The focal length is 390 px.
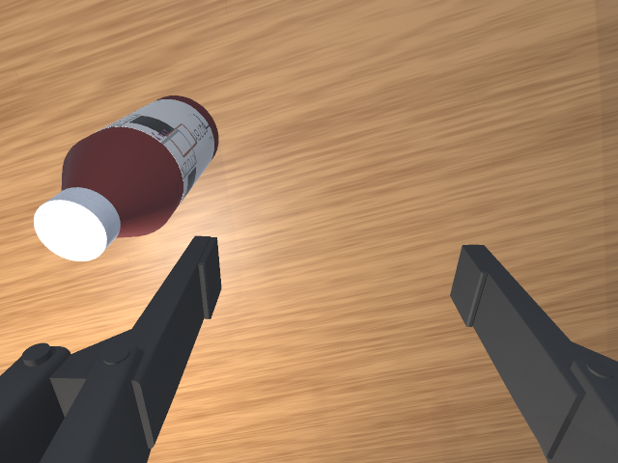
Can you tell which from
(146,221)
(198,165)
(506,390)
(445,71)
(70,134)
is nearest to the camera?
(146,221)

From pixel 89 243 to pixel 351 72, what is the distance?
0.659 feet

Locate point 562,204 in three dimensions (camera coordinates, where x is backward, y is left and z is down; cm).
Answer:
(-31.8, -20.9, -2.3)

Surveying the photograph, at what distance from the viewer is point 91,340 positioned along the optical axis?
0.404m

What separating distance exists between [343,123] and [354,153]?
25 mm

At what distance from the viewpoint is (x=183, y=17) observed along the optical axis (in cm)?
25.7

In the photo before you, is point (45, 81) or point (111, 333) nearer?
point (45, 81)

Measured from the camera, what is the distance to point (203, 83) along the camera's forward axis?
10.89 inches

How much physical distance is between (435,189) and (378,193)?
0.154ft

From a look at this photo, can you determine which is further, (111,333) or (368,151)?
(111,333)

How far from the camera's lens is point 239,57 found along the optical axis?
268 mm

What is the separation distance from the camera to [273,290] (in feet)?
1.205

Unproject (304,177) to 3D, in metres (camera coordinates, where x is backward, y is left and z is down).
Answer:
(-0.311, 0.004, -0.043)

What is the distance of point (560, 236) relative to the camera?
0.333 metres

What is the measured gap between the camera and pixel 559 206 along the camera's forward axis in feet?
1.048

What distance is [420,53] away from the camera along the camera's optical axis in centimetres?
26.5

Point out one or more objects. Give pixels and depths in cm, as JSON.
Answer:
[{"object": "bottle", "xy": [127, 177], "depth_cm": 18.2}]

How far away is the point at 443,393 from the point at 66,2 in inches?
19.33
